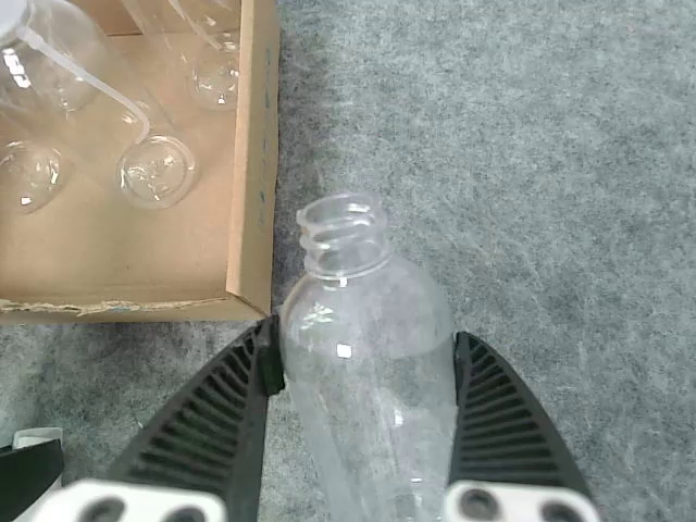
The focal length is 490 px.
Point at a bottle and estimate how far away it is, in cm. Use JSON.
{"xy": [69, 87], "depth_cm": 25.7}
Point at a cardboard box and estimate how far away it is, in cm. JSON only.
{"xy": [90, 258], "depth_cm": 24.4}
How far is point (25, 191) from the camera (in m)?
0.26
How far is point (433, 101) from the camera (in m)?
0.25
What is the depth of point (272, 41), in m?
0.25
